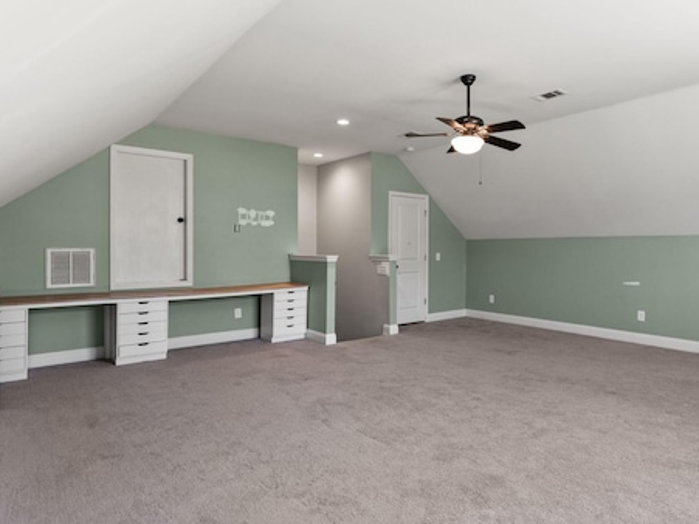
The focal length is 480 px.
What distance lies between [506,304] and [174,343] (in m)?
4.89

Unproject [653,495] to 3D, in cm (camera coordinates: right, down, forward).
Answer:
(155, 119, 227)

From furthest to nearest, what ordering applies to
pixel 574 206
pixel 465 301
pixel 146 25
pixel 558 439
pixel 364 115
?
pixel 465 301 > pixel 574 206 > pixel 364 115 > pixel 558 439 > pixel 146 25

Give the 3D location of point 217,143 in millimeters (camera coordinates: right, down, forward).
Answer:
(-1623, -1499, 6248)

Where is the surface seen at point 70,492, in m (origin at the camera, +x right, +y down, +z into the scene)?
(-1.38, 1.16, 2.61)

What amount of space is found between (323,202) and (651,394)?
225 inches

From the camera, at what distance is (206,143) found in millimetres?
6179

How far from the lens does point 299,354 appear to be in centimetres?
558

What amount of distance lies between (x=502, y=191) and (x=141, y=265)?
478cm

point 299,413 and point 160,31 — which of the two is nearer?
point 160,31

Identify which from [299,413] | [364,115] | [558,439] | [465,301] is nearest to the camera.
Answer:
[558,439]

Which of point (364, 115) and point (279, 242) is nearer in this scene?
point (364, 115)

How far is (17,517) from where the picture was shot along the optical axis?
239 centimetres

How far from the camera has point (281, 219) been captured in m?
6.70

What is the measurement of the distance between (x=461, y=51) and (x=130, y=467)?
3.46m

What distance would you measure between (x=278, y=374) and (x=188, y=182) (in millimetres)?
2742

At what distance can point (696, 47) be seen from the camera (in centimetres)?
317

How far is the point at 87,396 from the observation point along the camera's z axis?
4.23 meters

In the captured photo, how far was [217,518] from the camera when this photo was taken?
7.52ft

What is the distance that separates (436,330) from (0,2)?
6400 mm

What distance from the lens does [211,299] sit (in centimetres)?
618

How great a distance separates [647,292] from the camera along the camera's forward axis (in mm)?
5749

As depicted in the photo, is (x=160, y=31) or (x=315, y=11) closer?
(x=160, y=31)
